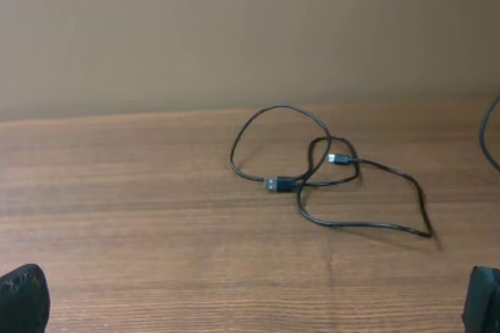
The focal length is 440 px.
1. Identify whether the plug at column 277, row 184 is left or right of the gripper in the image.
Right.
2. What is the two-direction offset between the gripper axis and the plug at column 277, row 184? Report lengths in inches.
Right by 0.5 in, down by 6.5 in.
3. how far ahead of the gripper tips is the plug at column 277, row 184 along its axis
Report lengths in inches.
12.1 in.
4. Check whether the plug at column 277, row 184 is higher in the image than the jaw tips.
Yes.
